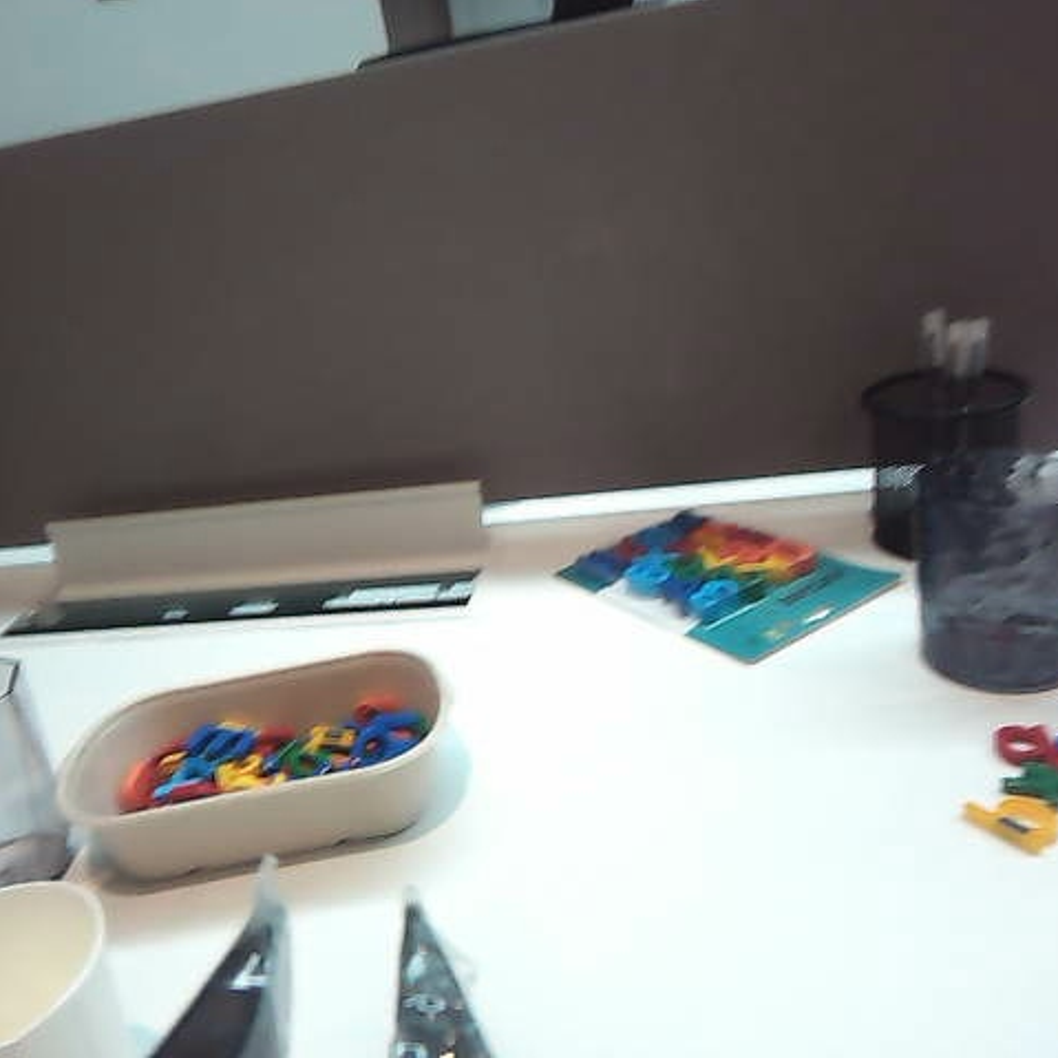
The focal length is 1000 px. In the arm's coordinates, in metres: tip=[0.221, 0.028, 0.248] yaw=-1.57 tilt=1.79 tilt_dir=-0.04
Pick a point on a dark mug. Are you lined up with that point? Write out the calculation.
Dark mug: pixel (1006, 515)
Where the gripper would land if lowered vertically: below the image
Offset right in the image ≈ 0.237 m
Offset up in the image ≈ 0.349 m
Image right, in the arm's axes = (cos(yaw), sin(yaw)) = (cos(-1.57), sin(-1.57)) = (0.001, -1.000)
Image up, in the arm's axes = (-sin(yaw), cos(yaw)) = (1.000, 0.001)
Move = offset right × image right + offset up × image up = 0.237 × (0.001, -1.000) + 0.349 × (1.000, 0.001) = (0.349, -0.237) m
Goal = tip + move = (0.221, 0.028) + (0.349, -0.237) = (0.570, -0.209) m
Length of the move = √(0.349² + (-0.237)²) = 0.422 m
Lined up (within 0.02 m)? 0.422 ≥ 0.02, so no
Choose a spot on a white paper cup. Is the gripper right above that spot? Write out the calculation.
White paper cup: pixel (5, 979)
Where the gripper would land if lowered vertically: below the image
Offset right in the image ≈ -0.175 m
Offset up in the image ≈ 0.197 m
Image right, in the arm's axes = (cos(yaw), sin(yaw)) = (cos(-1.57), sin(-1.57)) = (0.001, -1.000)
Image up, in the arm's axes = (-sin(yaw), cos(yaw)) = (1.000, 0.001)
Move = offset right × image right + offset up × image up = -0.175 × (0.001, -1.000) + 0.197 × (1.000, 0.001) = (0.197, 0.175) m
Goal = tip + move = (0.221, 0.028) + (0.197, 0.175) = (0.418, 0.203) m
Length of the move = √(0.197² + 0.175²) = 0.264 m
Lined up (within 0.02 m)? 0.264 ≥ 0.02, so no
